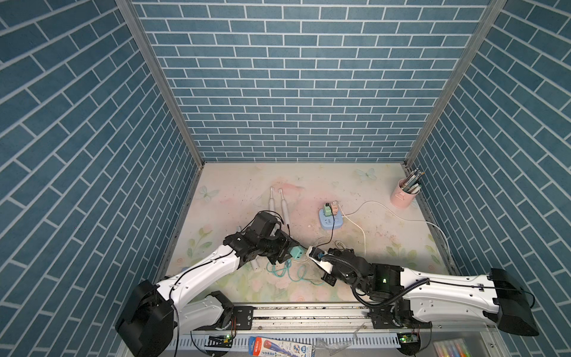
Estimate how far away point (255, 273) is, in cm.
84.9
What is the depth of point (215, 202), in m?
1.073
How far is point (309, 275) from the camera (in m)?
0.847
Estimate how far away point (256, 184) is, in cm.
114.0
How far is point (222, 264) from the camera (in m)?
0.520
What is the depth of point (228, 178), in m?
1.171
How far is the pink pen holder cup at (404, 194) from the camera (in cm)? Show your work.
Real size ≈ 13.3 cm
Opposite edges: (396, 206), (411, 181)
Size in the image = √((411 − 396)² + (206 − 181)²) = 29 px
Focal length ≈ 220 px
Depth = focal length × real size / size in the image = 220 × 13.3 / 29 = 100.9 cm
